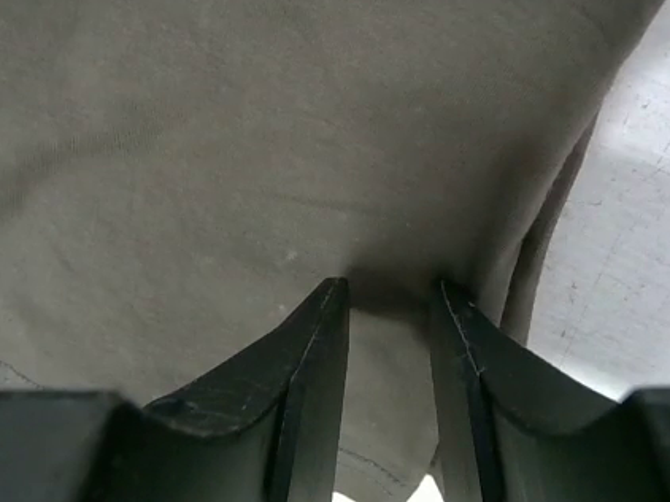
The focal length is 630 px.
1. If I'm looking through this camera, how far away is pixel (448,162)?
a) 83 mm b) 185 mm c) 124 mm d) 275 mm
c) 124 mm
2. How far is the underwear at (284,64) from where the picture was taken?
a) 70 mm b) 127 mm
b) 127 mm
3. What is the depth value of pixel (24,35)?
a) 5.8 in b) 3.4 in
a) 5.8 in
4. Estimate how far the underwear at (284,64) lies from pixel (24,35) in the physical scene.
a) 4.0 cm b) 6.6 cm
b) 6.6 cm
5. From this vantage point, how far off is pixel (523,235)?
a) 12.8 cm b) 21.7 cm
a) 12.8 cm
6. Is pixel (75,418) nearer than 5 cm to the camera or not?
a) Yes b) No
a) Yes
